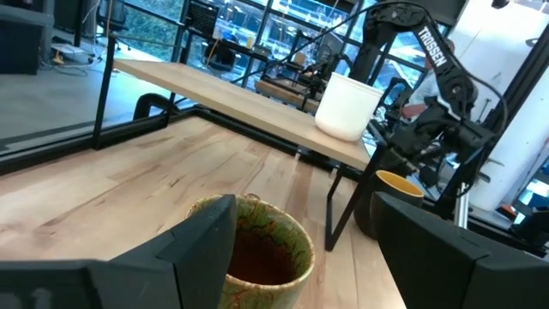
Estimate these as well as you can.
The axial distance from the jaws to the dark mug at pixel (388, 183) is 33.0 cm.
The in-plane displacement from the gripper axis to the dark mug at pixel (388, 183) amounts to 17.6 cm right and 14.6 cm down.
